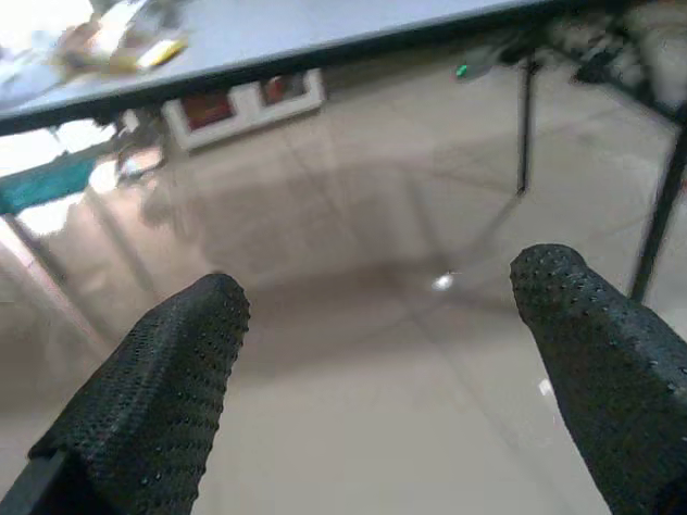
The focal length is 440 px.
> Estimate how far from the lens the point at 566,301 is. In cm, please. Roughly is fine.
8 centimeters
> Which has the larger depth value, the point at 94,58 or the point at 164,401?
the point at 94,58
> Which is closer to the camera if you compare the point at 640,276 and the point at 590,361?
the point at 590,361
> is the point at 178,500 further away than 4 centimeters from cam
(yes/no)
yes
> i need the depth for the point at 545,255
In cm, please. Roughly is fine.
9 centimeters
